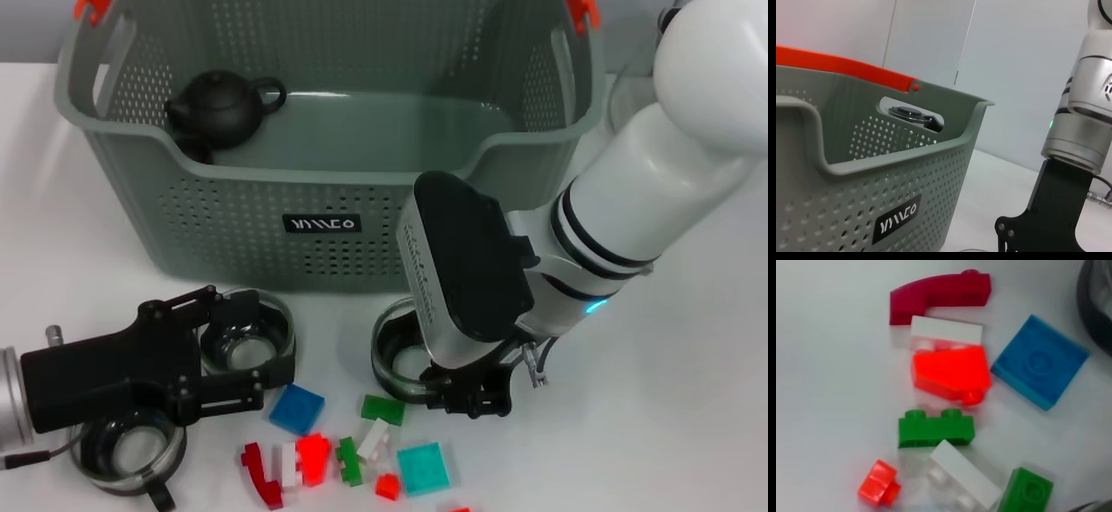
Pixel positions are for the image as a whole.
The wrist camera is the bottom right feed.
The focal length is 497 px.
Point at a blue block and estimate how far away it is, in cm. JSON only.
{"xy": [1040, 360], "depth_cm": 22.3}
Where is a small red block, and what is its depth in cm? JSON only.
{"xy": [879, 484], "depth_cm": 19.6}
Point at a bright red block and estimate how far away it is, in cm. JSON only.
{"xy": [950, 373], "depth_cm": 21.3}
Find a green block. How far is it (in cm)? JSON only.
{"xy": [1022, 508], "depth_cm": 20.0}
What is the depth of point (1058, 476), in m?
0.215
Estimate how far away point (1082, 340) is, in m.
0.238
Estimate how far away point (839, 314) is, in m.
0.233
